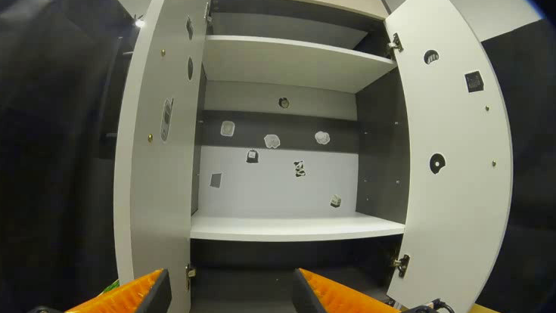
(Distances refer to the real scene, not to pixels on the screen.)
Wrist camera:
Euclidean distance pixel x=44, y=262 to pixel x=274, y=16: 1095 mm
Euclidean distance pixel x=42, y=138 to pixel x=123, y=11: 757 mm
Euclidean distance pixel x=37, y=206 to pixel x=335, y=277: 879 mm
distance camera to pixel x=274, y=16: 587 mm
farther of pixel x=44, y=262 and pixel x=123, y=11: pixel x=123, y=11
pixel x=42, y=138 z-depth: 435 mm
